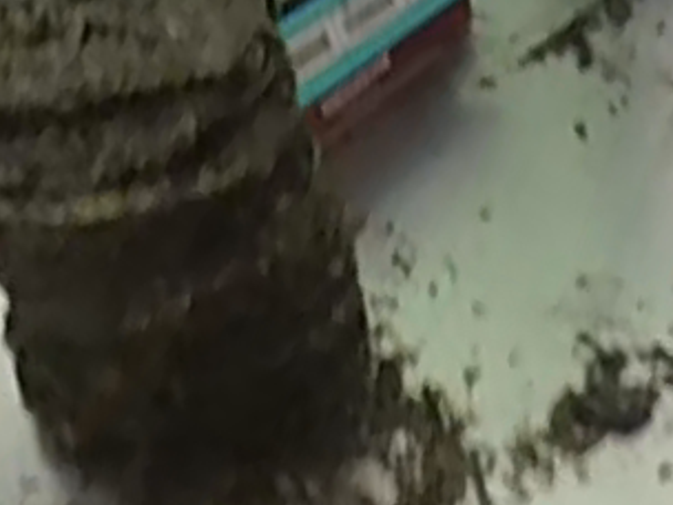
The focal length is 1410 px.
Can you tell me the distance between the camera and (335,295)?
92.9 cm

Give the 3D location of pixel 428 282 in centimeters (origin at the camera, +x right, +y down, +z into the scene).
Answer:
(6.9, 2.3, 106.9)

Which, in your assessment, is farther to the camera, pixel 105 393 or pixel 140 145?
pixel 105 393

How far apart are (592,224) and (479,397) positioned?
0.184m

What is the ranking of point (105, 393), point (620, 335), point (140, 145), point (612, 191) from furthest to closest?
point (612, 191)
point (620, 335)
point (105, 393)
point (140, 145)

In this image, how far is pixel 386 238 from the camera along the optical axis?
1093 mm

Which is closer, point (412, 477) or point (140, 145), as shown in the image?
point (140, 145)

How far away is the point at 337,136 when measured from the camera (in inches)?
46.74

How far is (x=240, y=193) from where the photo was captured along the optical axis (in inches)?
30.71

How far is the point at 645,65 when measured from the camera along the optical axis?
126.2 centimetres

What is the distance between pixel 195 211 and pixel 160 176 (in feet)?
0.087

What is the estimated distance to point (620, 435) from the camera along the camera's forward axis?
36.97 inches

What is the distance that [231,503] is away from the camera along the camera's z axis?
3.096 feet

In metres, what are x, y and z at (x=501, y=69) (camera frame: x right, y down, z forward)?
(0.148, -0.164, 1.258)

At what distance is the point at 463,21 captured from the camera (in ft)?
4.330

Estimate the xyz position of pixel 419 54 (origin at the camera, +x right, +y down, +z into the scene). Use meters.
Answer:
(0.075, -0.181, 1.286)

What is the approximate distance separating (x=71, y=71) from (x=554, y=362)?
403 millimetres

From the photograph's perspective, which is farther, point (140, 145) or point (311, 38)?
point (311, 38)

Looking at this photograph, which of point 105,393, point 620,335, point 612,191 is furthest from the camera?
point 612,191

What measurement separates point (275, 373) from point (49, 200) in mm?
205

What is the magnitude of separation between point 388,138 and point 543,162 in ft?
0.438

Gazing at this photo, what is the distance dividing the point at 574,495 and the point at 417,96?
1.491 feet

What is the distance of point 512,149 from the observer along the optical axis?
117.1cm
